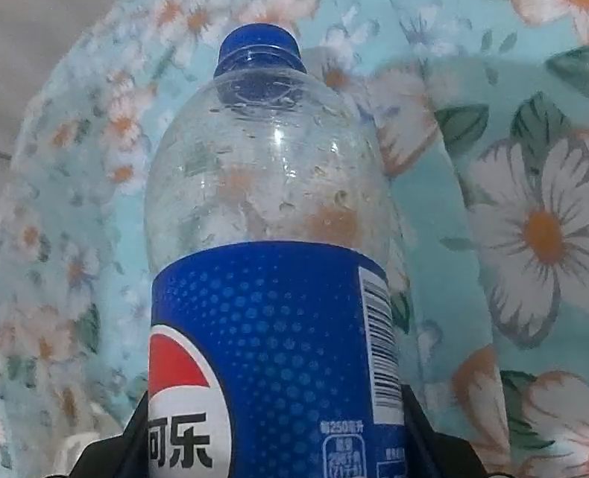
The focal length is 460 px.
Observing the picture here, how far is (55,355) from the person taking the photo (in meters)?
0.279

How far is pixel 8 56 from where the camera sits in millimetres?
1031

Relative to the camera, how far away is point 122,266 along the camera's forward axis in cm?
25.9

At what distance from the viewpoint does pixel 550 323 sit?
12.8cm

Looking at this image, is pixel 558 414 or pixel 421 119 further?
pixel 421 119

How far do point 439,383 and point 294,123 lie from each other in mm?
92

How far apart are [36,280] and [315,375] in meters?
0.329

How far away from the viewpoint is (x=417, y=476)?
0.088 metres

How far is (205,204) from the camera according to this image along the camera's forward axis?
10.5 centimetres

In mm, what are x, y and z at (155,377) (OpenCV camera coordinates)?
(-31, 31, 96)

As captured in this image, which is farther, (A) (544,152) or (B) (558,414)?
(A) (544,152)

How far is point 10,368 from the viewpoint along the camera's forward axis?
1.071 ft

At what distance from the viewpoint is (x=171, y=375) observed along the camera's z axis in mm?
91

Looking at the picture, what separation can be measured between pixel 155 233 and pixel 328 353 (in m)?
0.054

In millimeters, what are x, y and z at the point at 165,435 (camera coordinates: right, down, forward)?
(-27, 41, 87)

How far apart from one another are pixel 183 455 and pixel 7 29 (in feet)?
4.306

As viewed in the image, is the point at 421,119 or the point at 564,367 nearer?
the point at 564,367
